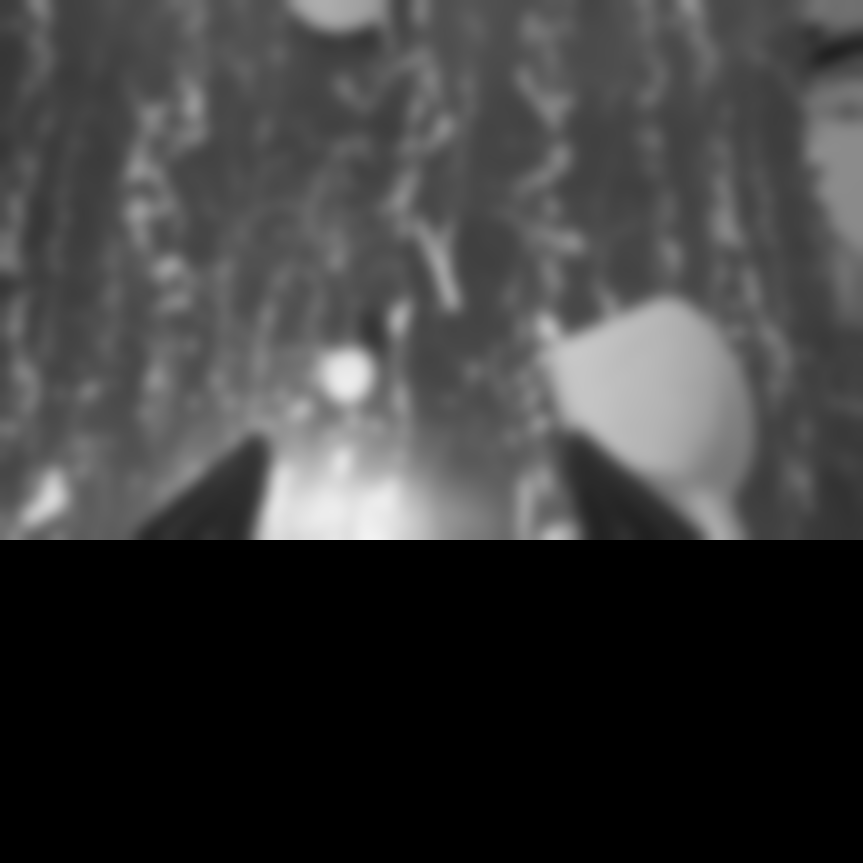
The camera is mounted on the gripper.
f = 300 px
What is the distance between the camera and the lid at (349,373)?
0.200m
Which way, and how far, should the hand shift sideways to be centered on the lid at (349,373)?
0.047m left
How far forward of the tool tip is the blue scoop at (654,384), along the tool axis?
0.117m
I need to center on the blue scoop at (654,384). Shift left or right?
right
